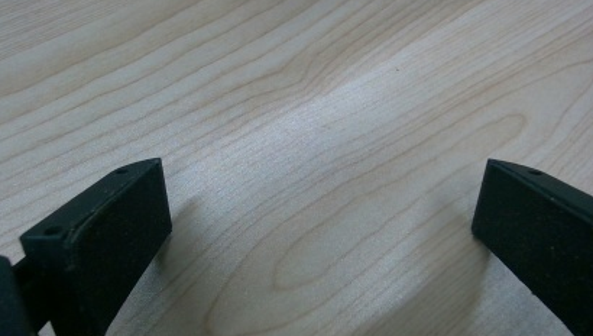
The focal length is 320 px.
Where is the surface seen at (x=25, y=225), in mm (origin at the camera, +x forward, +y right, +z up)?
(95, -83, -18)

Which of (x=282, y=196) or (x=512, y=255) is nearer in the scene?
(x=512, y=255)

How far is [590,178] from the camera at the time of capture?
0.336 feet

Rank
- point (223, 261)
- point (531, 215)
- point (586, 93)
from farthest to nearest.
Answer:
point (586, 93) → point (223, 261) → point (531, 215)

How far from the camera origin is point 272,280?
0.089 m

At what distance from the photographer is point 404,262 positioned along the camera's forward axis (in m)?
0.091

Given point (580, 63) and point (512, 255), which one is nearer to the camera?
point (512, 255)

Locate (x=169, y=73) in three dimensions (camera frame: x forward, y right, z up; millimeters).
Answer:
(119, -48, 36)

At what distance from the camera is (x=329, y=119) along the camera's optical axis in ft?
0.364

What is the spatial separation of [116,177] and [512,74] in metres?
0.139

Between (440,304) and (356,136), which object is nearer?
(440,304)

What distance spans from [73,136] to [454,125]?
13.3cm

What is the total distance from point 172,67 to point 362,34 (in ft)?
0.251

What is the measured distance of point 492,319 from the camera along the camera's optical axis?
0.278ft

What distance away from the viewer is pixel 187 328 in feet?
0.275

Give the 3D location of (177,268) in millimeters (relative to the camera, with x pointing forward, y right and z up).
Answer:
(90, -34, -29)

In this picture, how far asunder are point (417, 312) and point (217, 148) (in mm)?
78

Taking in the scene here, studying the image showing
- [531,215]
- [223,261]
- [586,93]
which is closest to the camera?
[531,215]

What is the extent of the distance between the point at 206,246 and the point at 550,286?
8.4 cm

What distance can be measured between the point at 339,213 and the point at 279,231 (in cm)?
1.9

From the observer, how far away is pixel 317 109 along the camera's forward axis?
0.369ft

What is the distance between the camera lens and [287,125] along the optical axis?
110mm

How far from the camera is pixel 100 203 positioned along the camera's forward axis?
0.060 m
